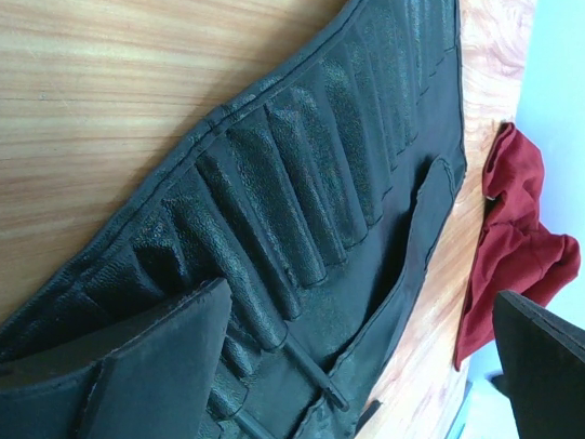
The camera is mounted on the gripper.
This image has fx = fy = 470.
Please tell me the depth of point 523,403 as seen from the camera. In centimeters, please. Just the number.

10.9

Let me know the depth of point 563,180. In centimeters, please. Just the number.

62.9

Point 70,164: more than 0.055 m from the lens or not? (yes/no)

yes

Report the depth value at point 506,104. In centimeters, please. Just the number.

51.6

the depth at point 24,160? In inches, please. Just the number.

3.9

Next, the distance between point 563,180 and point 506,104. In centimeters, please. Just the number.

19.8

